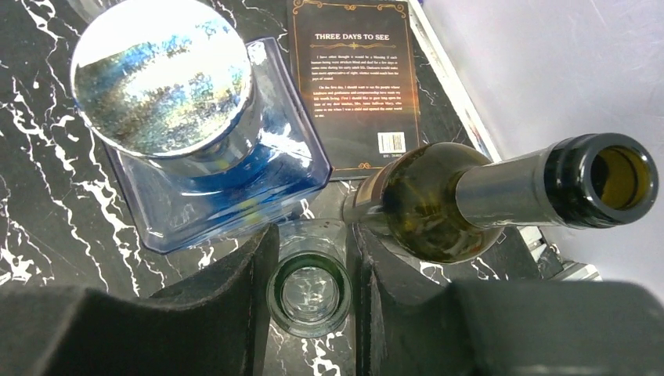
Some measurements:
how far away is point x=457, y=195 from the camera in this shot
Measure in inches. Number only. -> 6.2
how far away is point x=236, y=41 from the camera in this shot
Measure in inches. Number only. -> 2.7
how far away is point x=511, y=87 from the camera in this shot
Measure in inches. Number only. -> 14.9
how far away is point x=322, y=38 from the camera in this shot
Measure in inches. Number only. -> 15.0
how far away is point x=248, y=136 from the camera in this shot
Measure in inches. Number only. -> 3.1
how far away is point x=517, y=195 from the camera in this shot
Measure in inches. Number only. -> 4.7
